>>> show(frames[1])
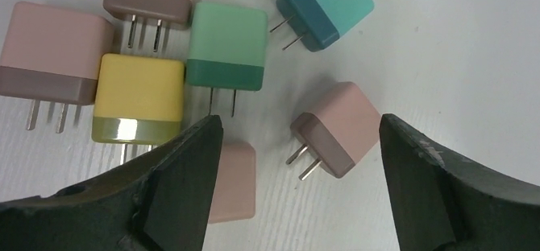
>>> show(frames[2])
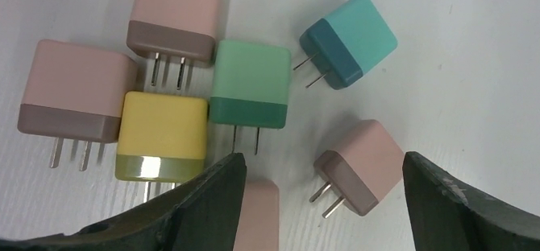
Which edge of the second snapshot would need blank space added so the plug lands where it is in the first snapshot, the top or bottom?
Bottom.

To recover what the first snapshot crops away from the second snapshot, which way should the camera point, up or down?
Up.

